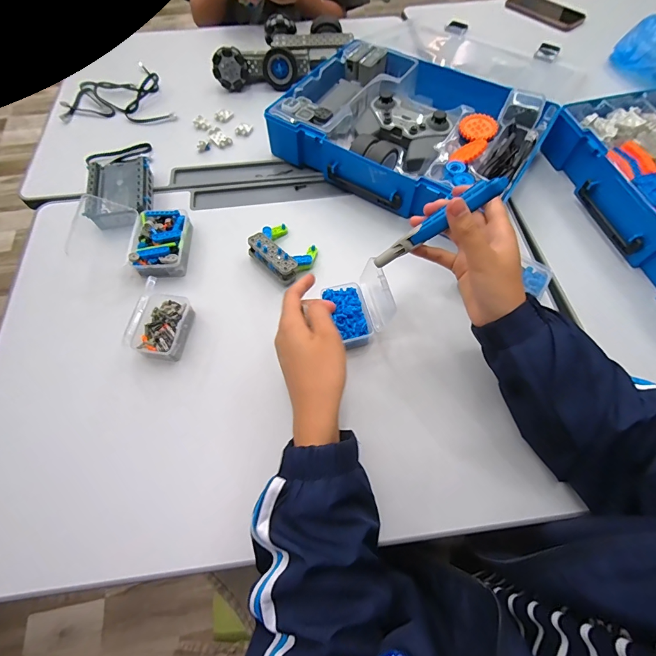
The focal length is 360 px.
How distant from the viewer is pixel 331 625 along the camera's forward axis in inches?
10.50

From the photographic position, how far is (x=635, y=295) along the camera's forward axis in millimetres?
466

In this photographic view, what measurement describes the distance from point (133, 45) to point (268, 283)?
0.653 m

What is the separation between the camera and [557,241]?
500 mm

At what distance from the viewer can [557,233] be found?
1.658 ft

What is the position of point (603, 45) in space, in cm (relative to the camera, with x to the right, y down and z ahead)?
(57.9, -59.4, 74.8)

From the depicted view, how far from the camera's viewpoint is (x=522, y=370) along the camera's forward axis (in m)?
0.321

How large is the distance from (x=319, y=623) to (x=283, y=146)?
0.574 meters

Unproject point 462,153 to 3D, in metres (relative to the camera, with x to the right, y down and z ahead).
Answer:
(0.186, -0.241, 0.496)

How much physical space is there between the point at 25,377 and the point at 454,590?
1.676ft

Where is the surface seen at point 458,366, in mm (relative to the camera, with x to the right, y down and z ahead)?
(155, 46, 426)

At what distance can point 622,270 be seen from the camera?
48.0 centimetres

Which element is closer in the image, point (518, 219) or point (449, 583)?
point (449, 583)

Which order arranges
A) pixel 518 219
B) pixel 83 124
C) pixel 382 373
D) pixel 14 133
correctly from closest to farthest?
1. pixel 382 373
2. pixel 518 219
3. pixel 83 124
4. pixel 14 133

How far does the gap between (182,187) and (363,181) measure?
0.904 ft

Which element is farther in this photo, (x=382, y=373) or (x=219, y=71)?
(x=219, y=71)

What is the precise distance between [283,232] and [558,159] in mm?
450

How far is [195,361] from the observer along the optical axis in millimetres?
436

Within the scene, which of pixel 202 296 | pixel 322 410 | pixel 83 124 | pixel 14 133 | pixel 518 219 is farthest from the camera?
pixel 14 133

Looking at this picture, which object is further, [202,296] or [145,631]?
[145,631]

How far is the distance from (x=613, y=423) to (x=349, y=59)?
0.645 metres

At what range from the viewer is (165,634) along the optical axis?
79.3 cm

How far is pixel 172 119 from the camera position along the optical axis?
0.623 m
